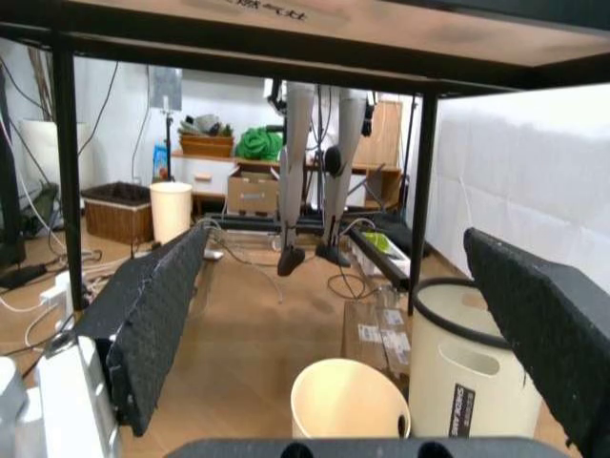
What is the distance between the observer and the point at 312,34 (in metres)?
0.606

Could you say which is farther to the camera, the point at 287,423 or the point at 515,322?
the point at 287,423

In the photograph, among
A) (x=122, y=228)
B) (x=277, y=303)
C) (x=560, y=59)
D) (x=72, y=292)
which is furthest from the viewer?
(x=122, y=228)

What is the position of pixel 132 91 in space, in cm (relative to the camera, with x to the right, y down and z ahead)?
(-131.4, -82.8, 237.3)

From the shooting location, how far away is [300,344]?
1.176 metres

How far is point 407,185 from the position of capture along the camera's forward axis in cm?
252.8

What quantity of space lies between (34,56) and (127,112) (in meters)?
0.577

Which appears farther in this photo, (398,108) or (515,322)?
(398,108)

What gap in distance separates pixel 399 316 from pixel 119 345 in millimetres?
963

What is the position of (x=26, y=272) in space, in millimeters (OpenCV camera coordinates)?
(-1272, 133, 1412)

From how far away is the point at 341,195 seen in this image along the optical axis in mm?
1330

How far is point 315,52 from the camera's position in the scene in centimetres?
62.4

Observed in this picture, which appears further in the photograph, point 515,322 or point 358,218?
point 358,218

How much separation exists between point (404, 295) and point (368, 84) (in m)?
0.728

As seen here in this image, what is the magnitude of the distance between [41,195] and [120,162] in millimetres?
657

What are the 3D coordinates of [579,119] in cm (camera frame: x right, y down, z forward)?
(102.8, -31.5, 112.2)

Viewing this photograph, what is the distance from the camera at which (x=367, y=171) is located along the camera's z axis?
249.1 cm

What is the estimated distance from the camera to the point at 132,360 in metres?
0.076

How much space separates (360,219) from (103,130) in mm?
2049

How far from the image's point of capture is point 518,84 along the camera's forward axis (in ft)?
2.263

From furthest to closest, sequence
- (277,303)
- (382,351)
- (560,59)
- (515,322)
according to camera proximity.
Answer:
(277,303), (382,351), (560,59), (515,322)

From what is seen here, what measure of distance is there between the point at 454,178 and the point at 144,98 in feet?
7.492

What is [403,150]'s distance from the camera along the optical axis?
2.511 meters
